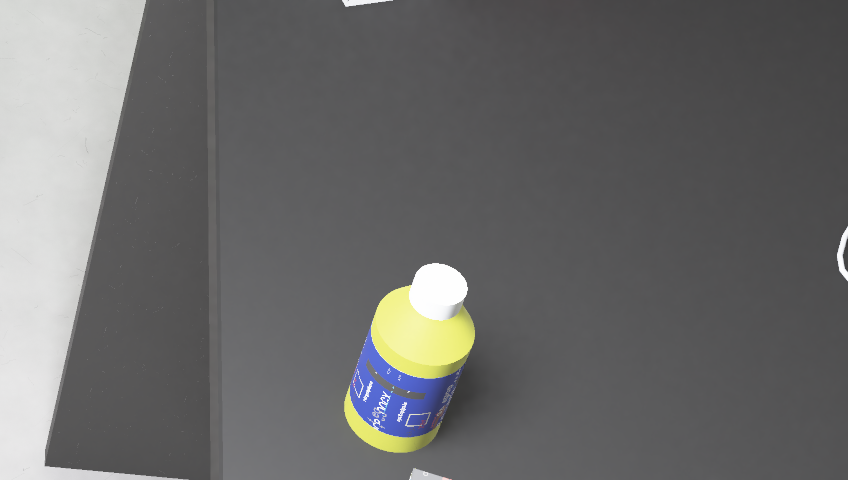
the bottle at (x=411, y=362) depth estimate: 1.45 m
the spot at (x=409, y=367) depth estimate: 1.45 m
the spot at (x=585, y=98) distance from lens: 1.75 m
depth reading for the spot at (x=360, y=364): 1.49 m
farther of the spot at (x=140, y=311) and the spot at (x=480, y=183): The spot at (x=140, y=311)
the spot at (x=399, y=151) depth: 1.67 m
range to the spot at (x=672, y=403): 1.59 m
